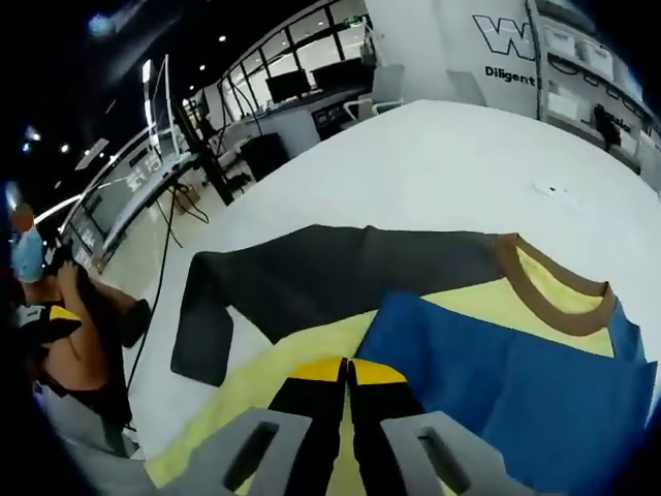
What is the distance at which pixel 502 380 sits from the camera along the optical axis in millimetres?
91

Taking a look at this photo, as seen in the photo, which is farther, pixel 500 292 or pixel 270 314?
pixel 270 314

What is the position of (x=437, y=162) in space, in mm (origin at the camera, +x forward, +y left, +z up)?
(281, -142, 144)

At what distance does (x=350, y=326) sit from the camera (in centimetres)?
14.9

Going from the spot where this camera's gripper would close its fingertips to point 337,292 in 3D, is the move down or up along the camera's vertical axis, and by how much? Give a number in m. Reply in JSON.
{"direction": "up", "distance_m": 0.028}

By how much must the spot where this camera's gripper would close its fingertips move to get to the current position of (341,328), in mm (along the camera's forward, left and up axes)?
(22, 12, 6)

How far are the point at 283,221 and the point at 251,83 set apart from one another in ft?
17.455

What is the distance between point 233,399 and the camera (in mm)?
127

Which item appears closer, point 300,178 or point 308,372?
point 308,372

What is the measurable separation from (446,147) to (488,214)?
0.650 ft

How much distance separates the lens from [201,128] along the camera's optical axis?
5.852 ft

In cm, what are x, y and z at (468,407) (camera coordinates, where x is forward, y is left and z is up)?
(8.8, -7.3, -8.6)

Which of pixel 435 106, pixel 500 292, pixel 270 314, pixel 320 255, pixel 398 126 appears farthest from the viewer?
pixel 435 106

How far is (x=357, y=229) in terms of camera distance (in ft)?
0.717

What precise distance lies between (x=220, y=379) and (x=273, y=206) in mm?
248

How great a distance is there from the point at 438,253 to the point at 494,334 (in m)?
0.082

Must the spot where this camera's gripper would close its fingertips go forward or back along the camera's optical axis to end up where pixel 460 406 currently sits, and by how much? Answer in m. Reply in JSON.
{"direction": "back", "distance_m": 0.037}

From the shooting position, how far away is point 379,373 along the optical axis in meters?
0.089

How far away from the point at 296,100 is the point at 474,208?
2551 millimetres

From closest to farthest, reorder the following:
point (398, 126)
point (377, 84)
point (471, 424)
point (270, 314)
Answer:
point (471, 424)
point (270, 314)
point (398, 126)
point (377, 84)

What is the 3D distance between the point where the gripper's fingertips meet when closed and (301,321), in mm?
55

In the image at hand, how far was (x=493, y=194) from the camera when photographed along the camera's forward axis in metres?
0.207

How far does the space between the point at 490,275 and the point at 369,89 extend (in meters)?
2.431

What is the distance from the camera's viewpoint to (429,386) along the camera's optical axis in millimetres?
106

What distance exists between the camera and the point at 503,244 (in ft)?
0.502

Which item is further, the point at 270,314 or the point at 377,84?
the point at 377,84

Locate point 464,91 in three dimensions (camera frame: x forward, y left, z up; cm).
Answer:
(102.9, -87.5, 120.1)
